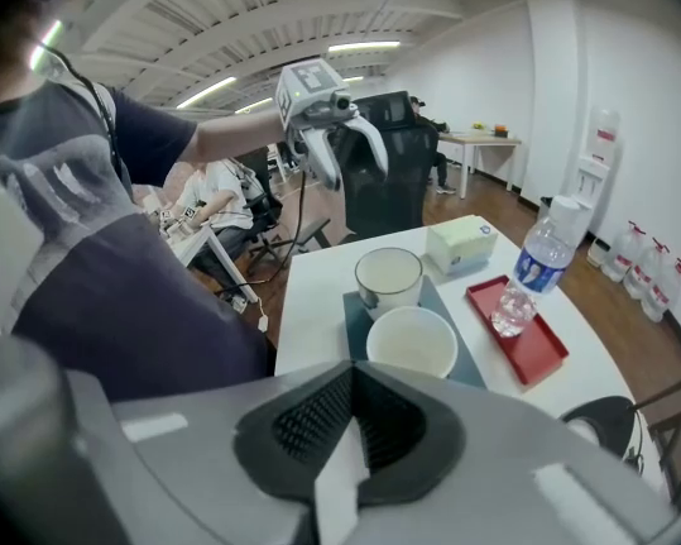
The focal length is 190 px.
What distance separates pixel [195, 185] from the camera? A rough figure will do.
114 centimetres or so.

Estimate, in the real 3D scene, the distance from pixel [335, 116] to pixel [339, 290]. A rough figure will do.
Around 32 centimetres, point to point.

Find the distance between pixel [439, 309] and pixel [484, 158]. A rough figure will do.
Looks like 334 centimetres.

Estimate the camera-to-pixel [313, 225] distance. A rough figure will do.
I'd say 97 centimetres.

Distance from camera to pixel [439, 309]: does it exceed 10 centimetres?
yes

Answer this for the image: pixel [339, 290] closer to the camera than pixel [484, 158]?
yes

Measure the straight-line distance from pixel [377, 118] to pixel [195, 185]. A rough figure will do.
That's roughly 129 centimetres.

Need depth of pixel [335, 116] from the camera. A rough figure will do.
About 22 centimetres.

